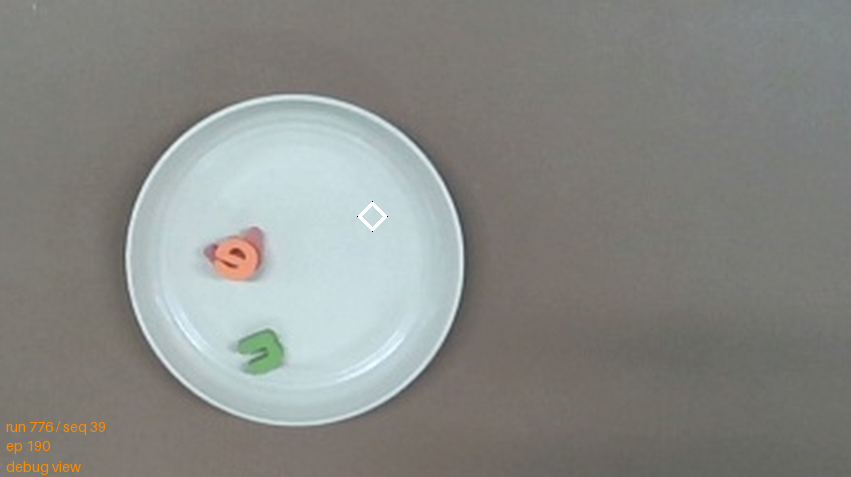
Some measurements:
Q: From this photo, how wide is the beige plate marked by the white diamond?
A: around 19.9cm
